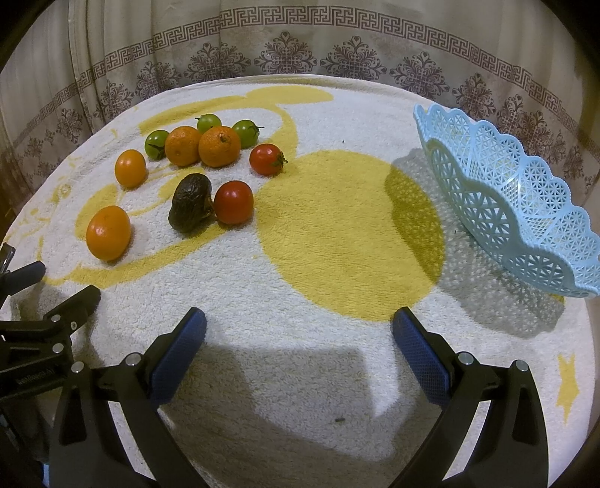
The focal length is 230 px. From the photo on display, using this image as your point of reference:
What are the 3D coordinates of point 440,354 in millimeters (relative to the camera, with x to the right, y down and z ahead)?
(52, 39, 65)

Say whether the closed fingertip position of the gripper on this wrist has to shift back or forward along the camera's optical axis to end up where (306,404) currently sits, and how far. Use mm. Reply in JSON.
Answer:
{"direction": "back", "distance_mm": 44}

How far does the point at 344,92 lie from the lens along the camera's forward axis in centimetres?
33.9

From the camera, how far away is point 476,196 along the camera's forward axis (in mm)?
83

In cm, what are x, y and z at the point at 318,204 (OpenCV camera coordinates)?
(1.4, -2.9, 16.0)

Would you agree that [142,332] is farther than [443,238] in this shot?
No

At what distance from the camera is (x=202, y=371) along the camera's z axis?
93 mm

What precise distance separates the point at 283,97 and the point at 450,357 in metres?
0.38

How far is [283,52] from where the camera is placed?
0.39 metres

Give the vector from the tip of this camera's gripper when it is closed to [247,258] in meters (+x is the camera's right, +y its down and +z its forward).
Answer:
(-0.031, -0.029, 0.004)

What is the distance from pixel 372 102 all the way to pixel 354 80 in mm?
94

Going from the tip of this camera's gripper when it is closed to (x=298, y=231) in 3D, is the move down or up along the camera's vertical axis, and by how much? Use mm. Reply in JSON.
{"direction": "up", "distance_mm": 46}

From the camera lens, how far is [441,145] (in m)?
0.09

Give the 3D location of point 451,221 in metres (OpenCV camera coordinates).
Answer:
(0.113, -0.018, 0.142)

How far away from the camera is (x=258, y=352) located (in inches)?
3.98

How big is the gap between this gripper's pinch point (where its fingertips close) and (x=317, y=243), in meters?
0.04

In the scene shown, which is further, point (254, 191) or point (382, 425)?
point (254, 191)

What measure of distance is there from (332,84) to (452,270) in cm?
40.2

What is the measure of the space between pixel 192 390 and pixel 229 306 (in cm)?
4.9

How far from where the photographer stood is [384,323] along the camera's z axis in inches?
4.24

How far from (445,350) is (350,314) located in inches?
2.11

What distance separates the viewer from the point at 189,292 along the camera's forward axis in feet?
0.39

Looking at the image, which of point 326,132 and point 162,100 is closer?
point 326,132

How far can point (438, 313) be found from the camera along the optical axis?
107 millimetres

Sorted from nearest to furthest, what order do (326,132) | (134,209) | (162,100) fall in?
(134,209) < (326,132) < (162,100)

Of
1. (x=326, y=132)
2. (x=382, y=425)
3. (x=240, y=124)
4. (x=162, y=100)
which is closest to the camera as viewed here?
(x=382, y=425)
